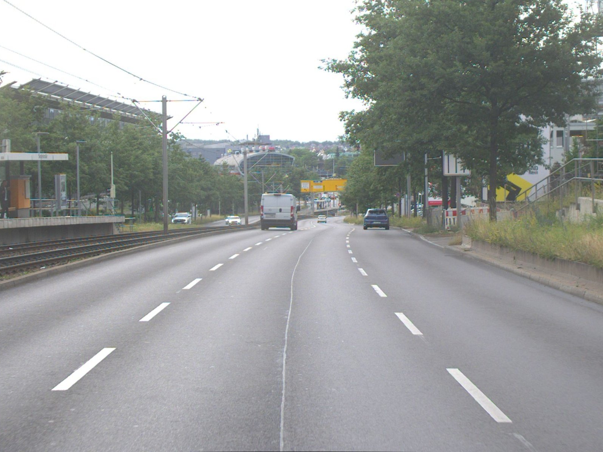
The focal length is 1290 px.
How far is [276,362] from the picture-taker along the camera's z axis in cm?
1289

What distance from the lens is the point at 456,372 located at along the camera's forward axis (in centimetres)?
1237

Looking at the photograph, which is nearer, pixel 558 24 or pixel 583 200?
pixel 583 200

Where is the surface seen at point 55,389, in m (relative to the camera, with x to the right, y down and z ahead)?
(-2.07, 1.37, 10.86)

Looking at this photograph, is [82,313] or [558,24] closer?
[82,313]

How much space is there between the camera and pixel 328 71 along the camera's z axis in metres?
69.7

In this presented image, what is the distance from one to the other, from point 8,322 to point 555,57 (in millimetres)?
27731

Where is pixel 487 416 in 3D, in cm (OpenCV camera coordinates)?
(140, 143, 977)

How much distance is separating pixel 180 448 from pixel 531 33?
35461mm

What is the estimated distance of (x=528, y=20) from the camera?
41.7 m

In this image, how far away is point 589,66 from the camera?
42110 mm

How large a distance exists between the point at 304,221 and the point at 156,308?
58546 millimetres

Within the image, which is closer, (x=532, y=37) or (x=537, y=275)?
(x=537, y=275)

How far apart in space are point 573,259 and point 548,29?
61.6ft

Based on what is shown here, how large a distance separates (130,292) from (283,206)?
55.2 meters

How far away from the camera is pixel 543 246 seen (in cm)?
2886

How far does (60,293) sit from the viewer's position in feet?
72.8

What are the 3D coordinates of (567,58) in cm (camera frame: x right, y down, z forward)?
(848, -532, 4127)

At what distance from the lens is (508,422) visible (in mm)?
9543

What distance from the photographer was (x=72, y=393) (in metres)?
10.7

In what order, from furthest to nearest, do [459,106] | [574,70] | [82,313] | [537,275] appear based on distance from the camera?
[459,106] > [574,70] > [537,275] > [82,313]

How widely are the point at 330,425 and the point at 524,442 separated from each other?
4.68 ft

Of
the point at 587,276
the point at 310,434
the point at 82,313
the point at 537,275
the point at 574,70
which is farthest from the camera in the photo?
the point at 574,70
